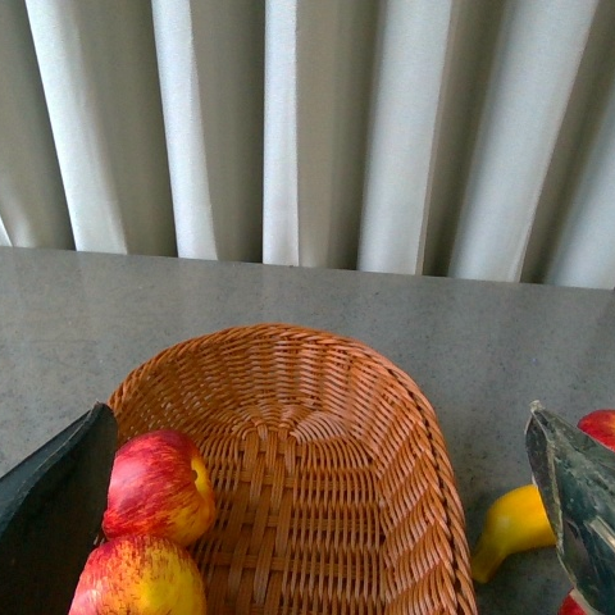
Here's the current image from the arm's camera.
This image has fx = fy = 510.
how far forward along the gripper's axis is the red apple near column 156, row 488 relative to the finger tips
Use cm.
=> 11.7 cm
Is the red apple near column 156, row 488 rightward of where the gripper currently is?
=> No
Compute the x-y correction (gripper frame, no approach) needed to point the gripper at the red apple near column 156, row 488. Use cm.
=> Left 7.0 cm; down 15.3 cm
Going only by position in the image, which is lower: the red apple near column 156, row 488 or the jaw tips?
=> The red apple near column 156, row 488
